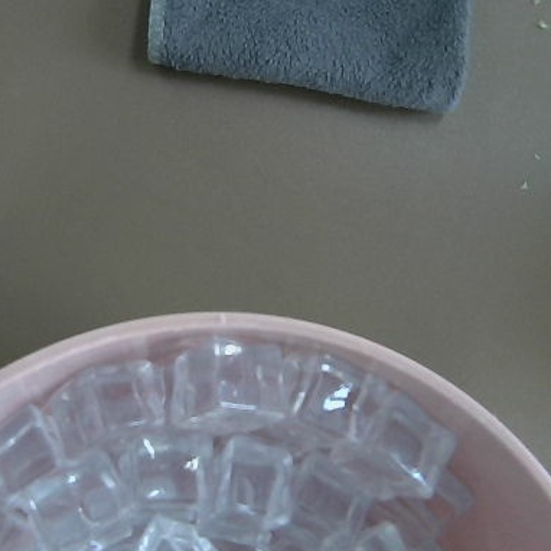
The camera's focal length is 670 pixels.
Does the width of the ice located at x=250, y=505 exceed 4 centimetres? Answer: nope
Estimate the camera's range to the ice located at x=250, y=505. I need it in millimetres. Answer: approximately 188 millimetres
